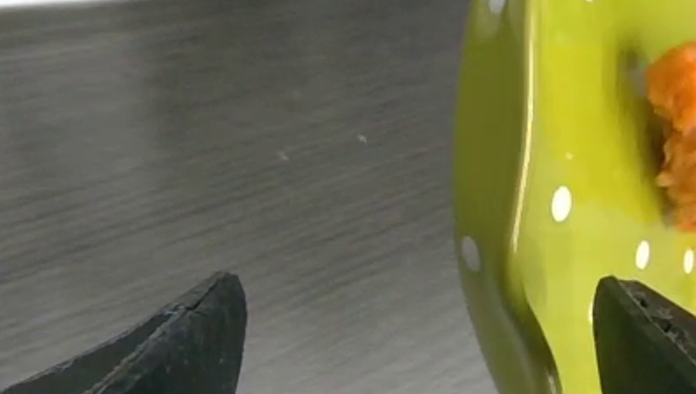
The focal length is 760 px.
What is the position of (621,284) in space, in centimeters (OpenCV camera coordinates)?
(4.8, 1.5, 12.8)

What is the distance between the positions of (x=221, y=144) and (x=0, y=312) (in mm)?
85

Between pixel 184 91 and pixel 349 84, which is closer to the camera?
pixel 184 91

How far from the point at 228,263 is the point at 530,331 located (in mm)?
158

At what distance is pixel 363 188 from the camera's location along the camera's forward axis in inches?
11.79

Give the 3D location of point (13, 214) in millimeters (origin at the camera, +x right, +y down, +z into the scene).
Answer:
(-99, 5, 239)

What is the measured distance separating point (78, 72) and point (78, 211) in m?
0.043

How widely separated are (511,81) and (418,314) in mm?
201

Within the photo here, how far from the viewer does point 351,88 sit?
0.970 feet

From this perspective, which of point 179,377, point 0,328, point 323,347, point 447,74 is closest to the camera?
point 179,377

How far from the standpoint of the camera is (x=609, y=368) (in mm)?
131

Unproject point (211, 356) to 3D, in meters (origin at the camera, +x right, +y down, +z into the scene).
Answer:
(-0.022, 0.026, 0.127)

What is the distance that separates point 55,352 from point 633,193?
0.589 ft

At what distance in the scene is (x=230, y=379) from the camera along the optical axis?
14.1 centimetres

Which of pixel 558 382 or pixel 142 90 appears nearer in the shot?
pixel 558 382

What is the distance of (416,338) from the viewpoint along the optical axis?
31.3cm

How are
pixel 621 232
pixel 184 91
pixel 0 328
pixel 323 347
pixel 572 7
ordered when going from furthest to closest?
pixel 323 347
pixel 184 91
pixel 0 328
pixel 621 232
pixel 572 7

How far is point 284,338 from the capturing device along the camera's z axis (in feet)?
0.930

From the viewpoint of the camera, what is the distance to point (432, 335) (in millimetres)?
317

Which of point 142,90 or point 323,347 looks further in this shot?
point 323,347

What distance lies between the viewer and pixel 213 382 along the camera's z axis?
12.7cm

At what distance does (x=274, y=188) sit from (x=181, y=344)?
17.1 centimetres

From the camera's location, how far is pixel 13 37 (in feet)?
0.781
